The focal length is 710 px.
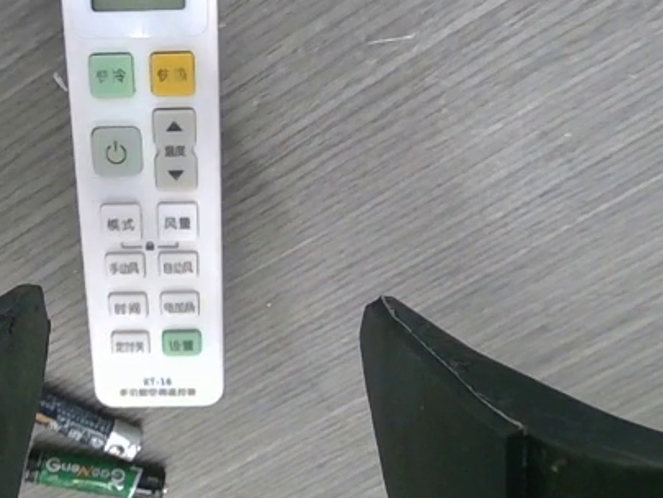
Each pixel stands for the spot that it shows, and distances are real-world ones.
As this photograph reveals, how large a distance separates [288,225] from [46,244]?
68 millimetres

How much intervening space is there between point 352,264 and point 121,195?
0.228 ft

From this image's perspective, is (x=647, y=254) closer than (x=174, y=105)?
No

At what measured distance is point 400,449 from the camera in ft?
0.404

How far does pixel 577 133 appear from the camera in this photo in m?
0.202

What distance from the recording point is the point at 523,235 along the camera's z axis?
20.9 centimetres

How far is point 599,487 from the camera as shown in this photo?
64mm

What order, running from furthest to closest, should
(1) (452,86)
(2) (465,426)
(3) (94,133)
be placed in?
(1) (452,86)
(3) (94,133)
(2) (465,426)

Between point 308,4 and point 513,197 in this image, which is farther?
point 513,197

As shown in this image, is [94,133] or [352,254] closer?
[94,133]

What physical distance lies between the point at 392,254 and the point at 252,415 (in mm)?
65

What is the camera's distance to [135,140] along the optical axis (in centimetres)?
16.3

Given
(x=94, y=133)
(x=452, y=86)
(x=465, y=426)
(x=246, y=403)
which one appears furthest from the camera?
(x=246, y=403)

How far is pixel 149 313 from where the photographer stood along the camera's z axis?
17.9cm

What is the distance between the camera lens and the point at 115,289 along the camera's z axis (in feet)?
0.575

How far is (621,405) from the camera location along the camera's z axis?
0.234 meters

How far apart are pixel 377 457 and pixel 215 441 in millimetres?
51

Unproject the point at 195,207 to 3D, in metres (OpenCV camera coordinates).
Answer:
(-0.034, -0.010, 0.171)

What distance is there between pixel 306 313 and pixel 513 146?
7.3 centimetres

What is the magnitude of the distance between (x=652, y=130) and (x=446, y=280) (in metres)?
0.067

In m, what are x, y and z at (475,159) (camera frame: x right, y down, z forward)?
(0.038, -0.024, 0.200)

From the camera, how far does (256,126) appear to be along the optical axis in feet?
0.612

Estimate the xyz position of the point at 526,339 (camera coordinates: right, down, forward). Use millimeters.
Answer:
(56, 27, 221)
